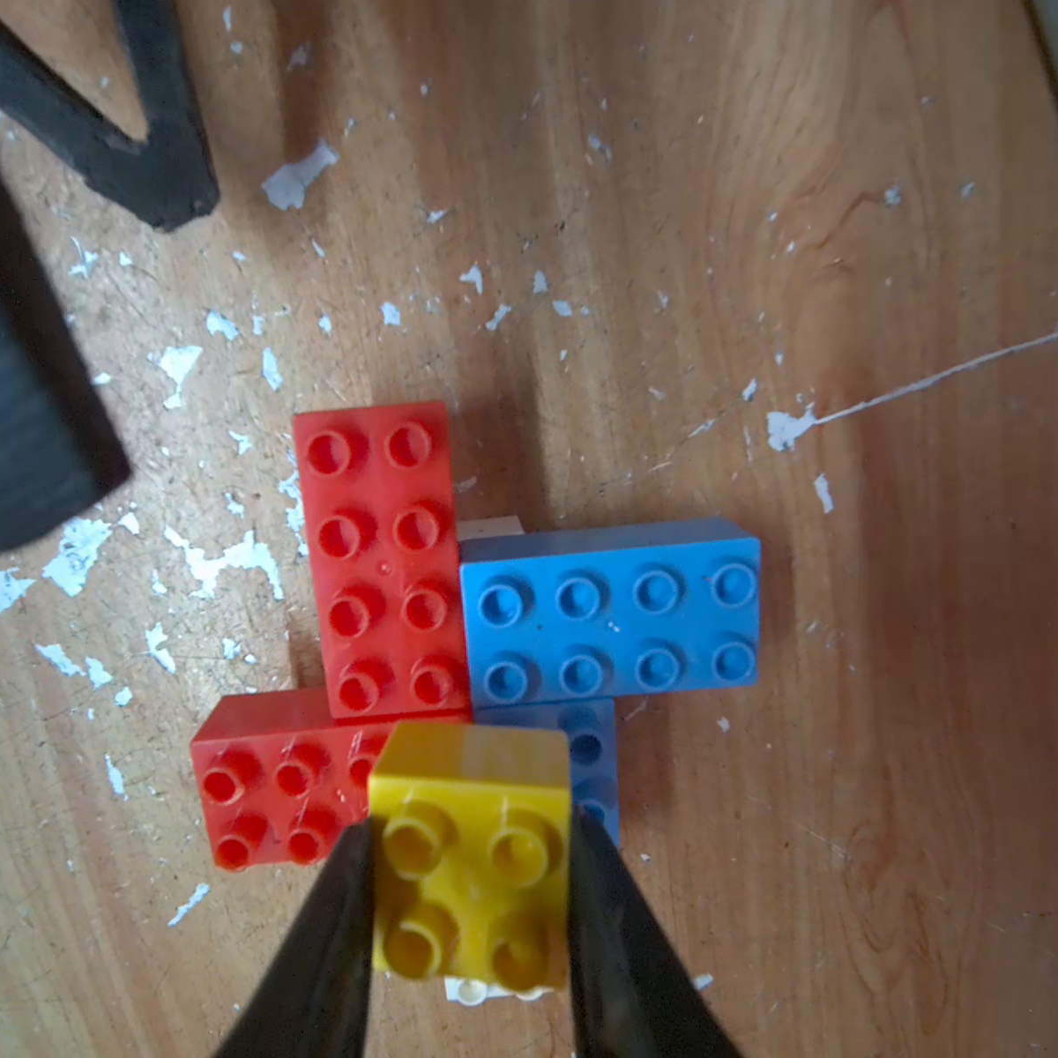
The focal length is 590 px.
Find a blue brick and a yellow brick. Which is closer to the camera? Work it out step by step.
Blue brick: pixel (616, 611), depth ≈ 13.1 cm
Yellow brick: pixel (469, 791), depth ≈ 8.7 cm
Comparison: 8.7 < 13.1
Answer: yellow brick
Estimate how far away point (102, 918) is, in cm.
19.0
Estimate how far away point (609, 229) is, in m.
0.155
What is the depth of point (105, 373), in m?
0.160
